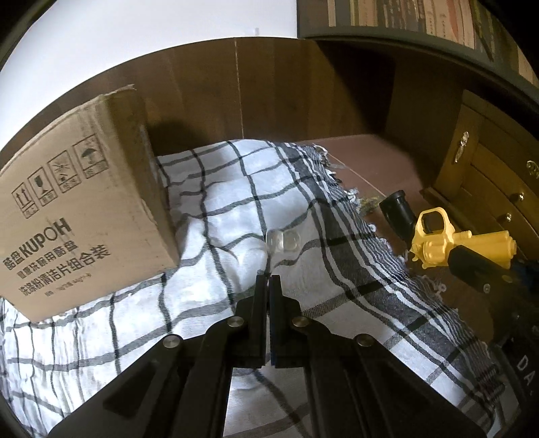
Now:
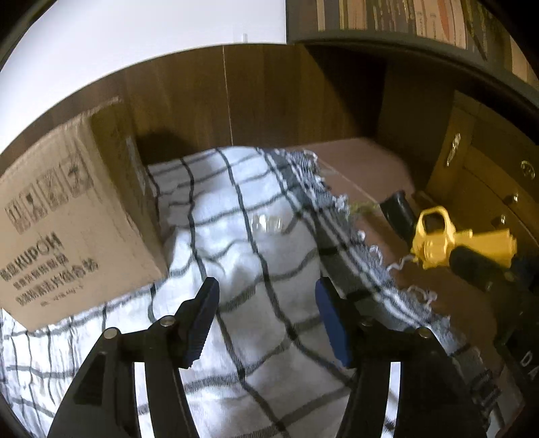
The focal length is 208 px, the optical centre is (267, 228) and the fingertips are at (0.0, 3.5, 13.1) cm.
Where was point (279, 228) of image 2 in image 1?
[292, 218]
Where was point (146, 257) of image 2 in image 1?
[159, 245]
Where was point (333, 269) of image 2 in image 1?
[342, 260]
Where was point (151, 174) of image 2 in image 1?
[161, 164]
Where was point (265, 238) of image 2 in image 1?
[277, 227]
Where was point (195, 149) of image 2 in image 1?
[206, 140]
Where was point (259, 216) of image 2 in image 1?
[272, 206]
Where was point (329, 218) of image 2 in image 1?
[342, 210]
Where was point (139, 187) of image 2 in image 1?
[152, 174]
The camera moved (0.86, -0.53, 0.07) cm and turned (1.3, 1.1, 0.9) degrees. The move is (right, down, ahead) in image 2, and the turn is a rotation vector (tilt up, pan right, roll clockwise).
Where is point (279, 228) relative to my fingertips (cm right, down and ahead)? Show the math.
In image 1: (292, 218)
Lens distortion: small
Corrected for the turn = (292, 218) rotated by (-1.3, -1.1, -0.9) degrees = (288, 222)
Disparity in x = 288 - 279 = 9 px, too small to triangulate
Depth by eye ≈ 20.5 cm
Right of the camera = (x - centre x) * depth / focal length = (279 - 267) * 20.5 / 208 = 1.2 cm
Down from the camera = (y - centre y) * depth / focal length = (228 - 228) * 20.5 / 208 = 0.0 cm
Offset = (right, down, depth) - fingertips = (1.2, 0.0, 20.5) - (0.0, 3.5, 13.1) = (1.2, -3.5, 7.4) cm
Between the fingers? no
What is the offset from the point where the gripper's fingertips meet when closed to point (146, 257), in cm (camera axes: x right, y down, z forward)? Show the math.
In image 1: (159, 245)
Lens distortion: too large to triangulate
Depth by eye ≈ 14.2 cm
Right of the camera ≈ -9.5 cm
Down from the camera ≈ 2.2 cm
Offset = (right, down, depth) - fingertips = (-9.5, 2.2, 14.2) - (0.0, 3.5, 13.1) = (-9.5, -1.3, 1.1) cm
Between the fingers? no
